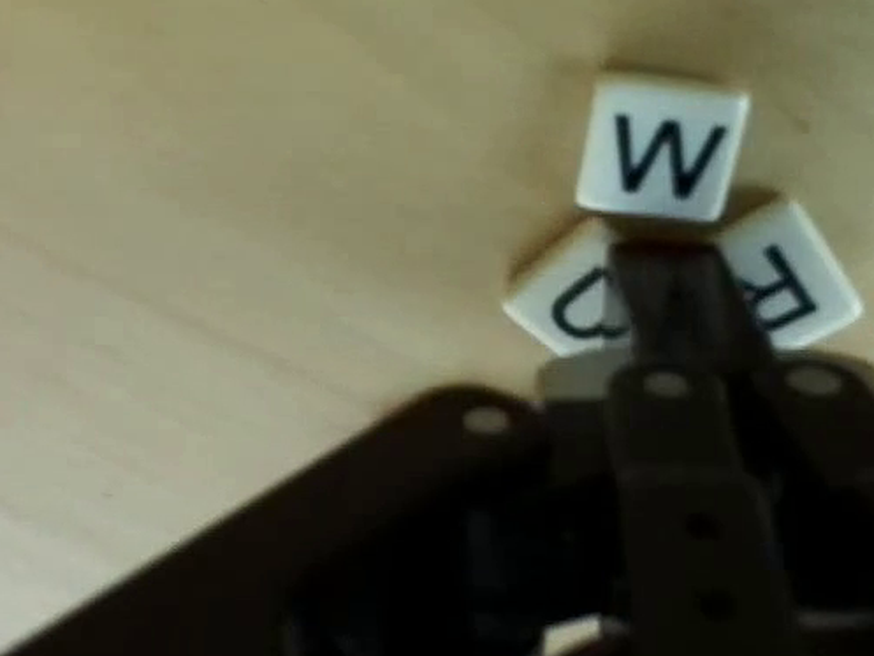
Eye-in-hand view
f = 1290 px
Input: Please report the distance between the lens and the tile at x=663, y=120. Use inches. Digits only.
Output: 6.1
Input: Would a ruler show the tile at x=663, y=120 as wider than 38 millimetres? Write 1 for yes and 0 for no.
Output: 0
